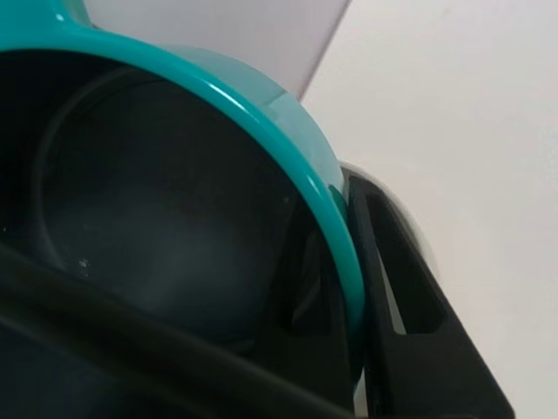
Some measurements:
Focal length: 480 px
Operator: Estimate depth: pixel [275, 44].
Robot: I'd say 10.8 inches.
Operator: Which of pixel [522, 381] or pixel [437, 40] is the shorter distance from the camera?
Robot: Pixel [522, 381], it seems.
Operator: Pixel [529, 386] and pixel [407, 53]: how much farther off is the second one?
Robot: 1.9 inches more distance.
Operator: Check: pixel [538, 361] nearer than 20 inches to camera?
Robot: yes
Operator: What distance is there between pixel [538, 361] and pixel [407, 53]?
Robot: 6.5 inches
Operator: Find the depth of pixel [450, 44].
Robot: The depth is 9.6 inches.
